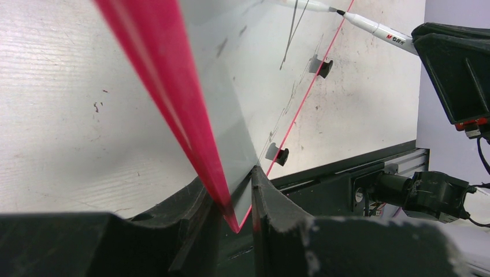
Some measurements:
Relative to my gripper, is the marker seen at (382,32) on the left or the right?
right
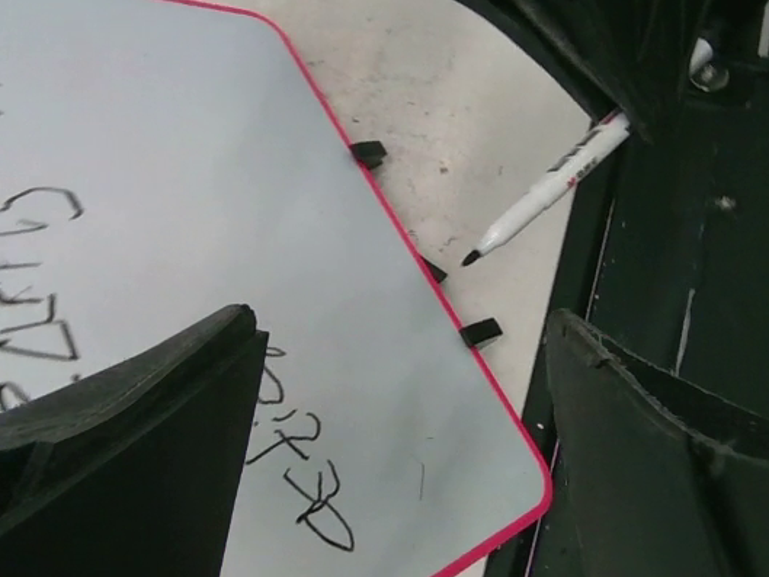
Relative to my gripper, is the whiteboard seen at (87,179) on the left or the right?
left
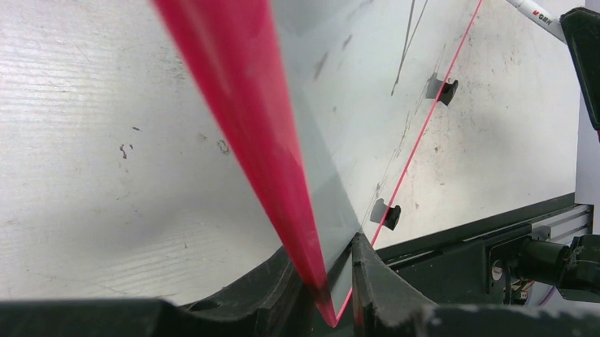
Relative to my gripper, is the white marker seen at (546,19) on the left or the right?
right
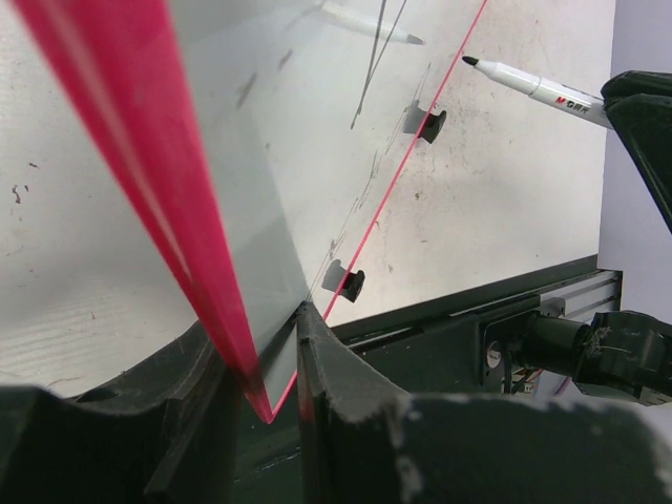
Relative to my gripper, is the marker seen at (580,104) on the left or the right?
right
